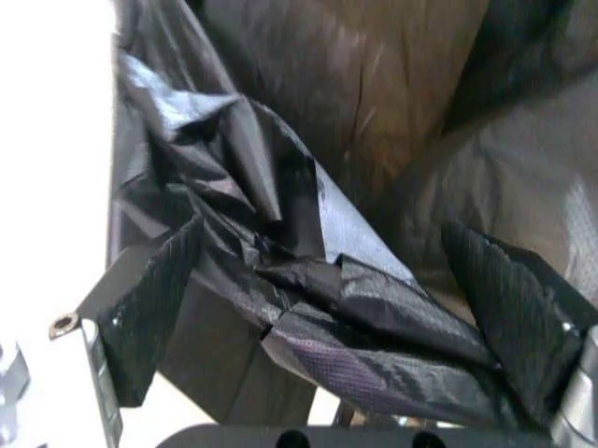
### Can you tell how far the point at column 79, row 181 is from the camera?
0.181 m

### the point at column 28, row 301 further than 0.35 m from cam
no

### The point at column 51, row 229 is how far from the camera?
0.173 m

### What distance is the point at column 45, row 39 from the camera at?
0.162 m

### Say how far the point at column 84, row 82 is from the point at column 28, row 301.
0.099 m

### Between the point at column 45, row 39 and the point at column 51, row 229, how far is it?
0.078 m

### Distance of the point at column 84, row 82 from camera < 0.1 m?
no

